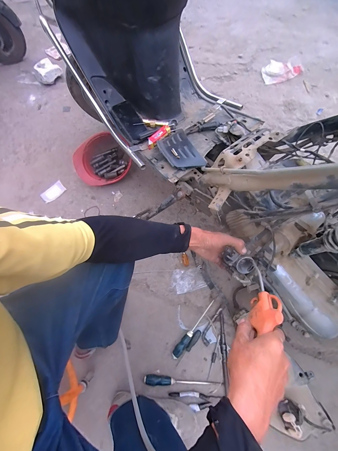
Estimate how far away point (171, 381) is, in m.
0.66
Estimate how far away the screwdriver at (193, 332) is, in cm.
73.4
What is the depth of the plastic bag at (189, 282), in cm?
81.6
